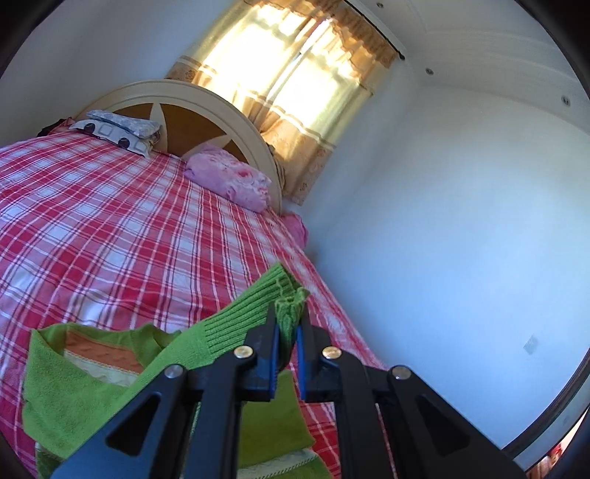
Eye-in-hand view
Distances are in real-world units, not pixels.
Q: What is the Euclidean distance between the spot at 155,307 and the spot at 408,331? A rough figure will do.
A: From the spot at 155,307 to the spot at 408,331 it is 1.4 meters.
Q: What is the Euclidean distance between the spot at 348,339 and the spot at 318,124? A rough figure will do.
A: From the spot at 348,339 to the spot at 318,124 it is 1.6 meters.
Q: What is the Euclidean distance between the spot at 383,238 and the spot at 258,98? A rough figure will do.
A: From the spot at 383,238 to the spot at 258,98 it is 1.4 meters.
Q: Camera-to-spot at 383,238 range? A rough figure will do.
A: The photo places the spot at 383,238 at a depth of 1.7 meters.
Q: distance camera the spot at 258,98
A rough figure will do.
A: From the viewpoint of this photo, the spot at 258,98 is 1.4 meters away.
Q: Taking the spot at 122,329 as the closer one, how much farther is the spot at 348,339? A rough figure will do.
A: From the camera, the spot at 348,339 is more distant than the spot at 122,329 by 0.4 meters.
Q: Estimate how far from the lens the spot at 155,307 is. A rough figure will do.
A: By my estimate, the spot at 155,307 is 0.3 meters from the camera.
